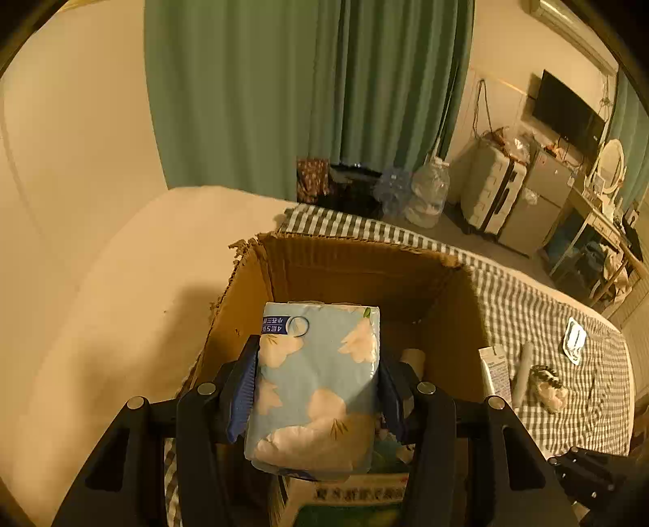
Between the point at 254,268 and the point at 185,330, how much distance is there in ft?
0.525

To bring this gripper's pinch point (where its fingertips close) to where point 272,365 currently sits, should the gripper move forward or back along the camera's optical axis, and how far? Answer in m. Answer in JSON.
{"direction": "back", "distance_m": 0.040}

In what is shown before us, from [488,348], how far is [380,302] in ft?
0.465

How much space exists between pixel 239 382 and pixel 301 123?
1476mm

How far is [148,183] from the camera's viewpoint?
0.433m

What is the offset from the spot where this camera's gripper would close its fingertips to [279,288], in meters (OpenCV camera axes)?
(-0.040, -0.022, 0.152)

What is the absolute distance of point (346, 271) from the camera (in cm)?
24.9

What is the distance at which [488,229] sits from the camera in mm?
1370

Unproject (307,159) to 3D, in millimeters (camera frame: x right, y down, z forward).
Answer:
(-51, -748, 1461)

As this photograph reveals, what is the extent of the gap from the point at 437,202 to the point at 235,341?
144.1 centimetres

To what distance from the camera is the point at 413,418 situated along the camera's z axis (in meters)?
0.065

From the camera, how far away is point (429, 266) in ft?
0.733

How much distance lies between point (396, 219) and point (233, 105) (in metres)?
1.131

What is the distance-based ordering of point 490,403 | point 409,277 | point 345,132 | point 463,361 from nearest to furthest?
point 490,403
point 463,361
point 409,277
point 345,132

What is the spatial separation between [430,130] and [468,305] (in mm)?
1790

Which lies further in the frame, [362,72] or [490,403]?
[362,72]

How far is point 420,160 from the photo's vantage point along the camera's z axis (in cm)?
162.5

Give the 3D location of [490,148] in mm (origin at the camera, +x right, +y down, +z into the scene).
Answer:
(1074, -786, 1096)

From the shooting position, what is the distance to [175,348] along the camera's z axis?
0.931 ft

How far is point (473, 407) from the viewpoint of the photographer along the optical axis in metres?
0.065

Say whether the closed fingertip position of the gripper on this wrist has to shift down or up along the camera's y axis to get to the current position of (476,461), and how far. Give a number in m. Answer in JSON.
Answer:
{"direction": "down", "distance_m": 0.021}

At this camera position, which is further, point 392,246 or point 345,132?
point 345,132

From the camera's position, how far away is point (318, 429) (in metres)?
0.078

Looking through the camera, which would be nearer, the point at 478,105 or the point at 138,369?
the point at 138,369

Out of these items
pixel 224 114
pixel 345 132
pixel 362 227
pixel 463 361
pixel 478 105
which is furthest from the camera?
pixel 345 132

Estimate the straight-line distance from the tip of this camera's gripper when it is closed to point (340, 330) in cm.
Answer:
4.0

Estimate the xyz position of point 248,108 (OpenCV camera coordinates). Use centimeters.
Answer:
(-22.3, -56.4, 67.3)
